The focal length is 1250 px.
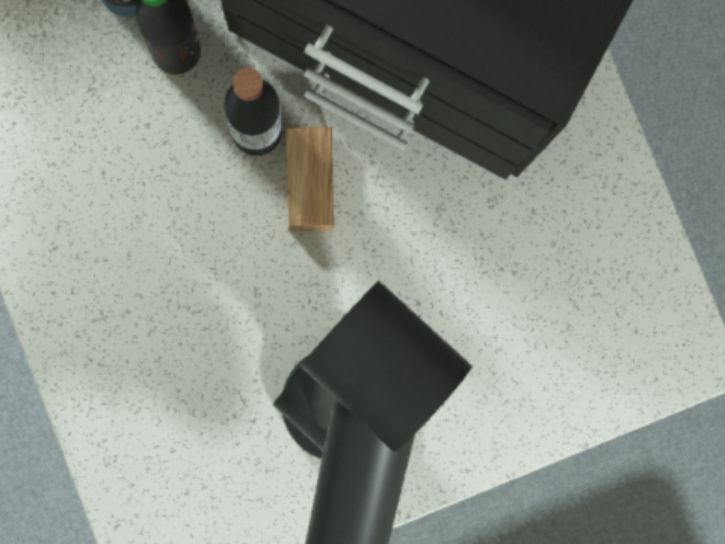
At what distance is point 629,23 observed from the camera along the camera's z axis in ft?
7.99

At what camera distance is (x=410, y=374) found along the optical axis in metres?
1.03

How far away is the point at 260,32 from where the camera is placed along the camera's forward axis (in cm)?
142.7

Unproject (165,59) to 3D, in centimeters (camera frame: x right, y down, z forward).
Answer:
(-22.6, -24.3, 143.2)

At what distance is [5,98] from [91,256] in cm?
21.5

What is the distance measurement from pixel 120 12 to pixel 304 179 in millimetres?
301

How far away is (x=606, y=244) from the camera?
4.917 ft

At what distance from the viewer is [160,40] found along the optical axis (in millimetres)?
1356

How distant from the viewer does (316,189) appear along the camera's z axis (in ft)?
4.75

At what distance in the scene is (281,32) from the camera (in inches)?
54.39

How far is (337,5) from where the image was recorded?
49.12 inches

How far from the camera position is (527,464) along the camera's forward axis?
1.47 metres

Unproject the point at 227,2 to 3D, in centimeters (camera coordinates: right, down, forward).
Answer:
(-14.9, -29.7, 137.9)

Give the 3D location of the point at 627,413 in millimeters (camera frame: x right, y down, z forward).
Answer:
(313, 167, 1479)
